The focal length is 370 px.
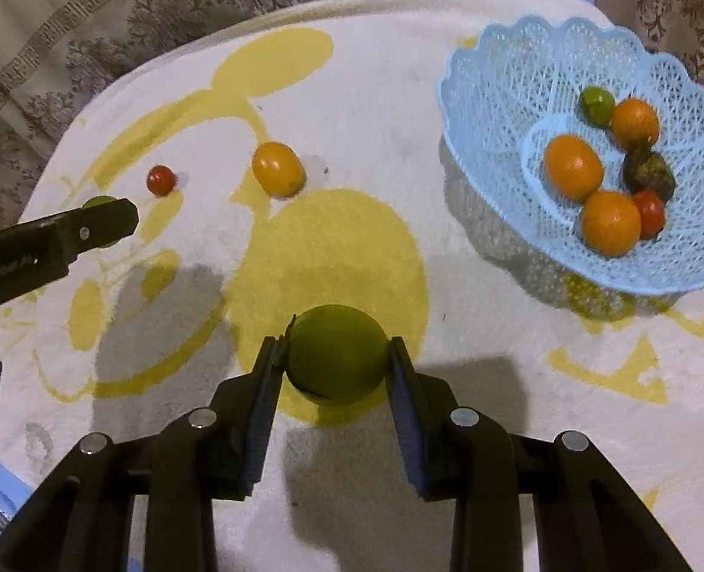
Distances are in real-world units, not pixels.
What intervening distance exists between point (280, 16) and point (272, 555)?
0.533 m

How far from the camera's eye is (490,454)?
6.5 cm

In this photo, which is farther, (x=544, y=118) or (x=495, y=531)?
(x=544, y=118)

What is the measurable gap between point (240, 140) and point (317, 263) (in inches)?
6.10

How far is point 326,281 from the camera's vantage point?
235 mm

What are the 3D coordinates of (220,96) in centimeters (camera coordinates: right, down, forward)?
(-13.9, -20.1, 34.2)

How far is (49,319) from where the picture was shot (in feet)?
0.977

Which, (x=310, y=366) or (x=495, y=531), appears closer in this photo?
(x=495, y=531)

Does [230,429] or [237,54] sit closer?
[230,429]

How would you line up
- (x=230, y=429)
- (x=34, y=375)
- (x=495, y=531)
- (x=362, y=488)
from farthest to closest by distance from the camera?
(x=34, y=375) > (x=362, y=488) > (x=230, y=429) > (x=495, y=531)

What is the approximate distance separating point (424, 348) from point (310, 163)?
16.4cm

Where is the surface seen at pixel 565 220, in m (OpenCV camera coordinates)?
(0.131, -0.037, 0.198)

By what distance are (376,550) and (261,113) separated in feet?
1.157

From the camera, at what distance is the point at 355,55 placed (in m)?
0.312

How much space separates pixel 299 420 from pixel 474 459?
0.523 feet

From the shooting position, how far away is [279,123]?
11.84 inches

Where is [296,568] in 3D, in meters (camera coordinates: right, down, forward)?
(-0.029, 0.168, 0.172)

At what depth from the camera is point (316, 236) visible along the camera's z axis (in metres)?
0.249

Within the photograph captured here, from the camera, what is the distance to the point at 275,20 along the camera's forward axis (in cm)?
37.2

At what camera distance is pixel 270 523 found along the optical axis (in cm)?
18.7

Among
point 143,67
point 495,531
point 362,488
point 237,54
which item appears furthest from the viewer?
point 143,67

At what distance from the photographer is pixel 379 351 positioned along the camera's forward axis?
0.110 metres

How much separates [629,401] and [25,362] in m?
0.527
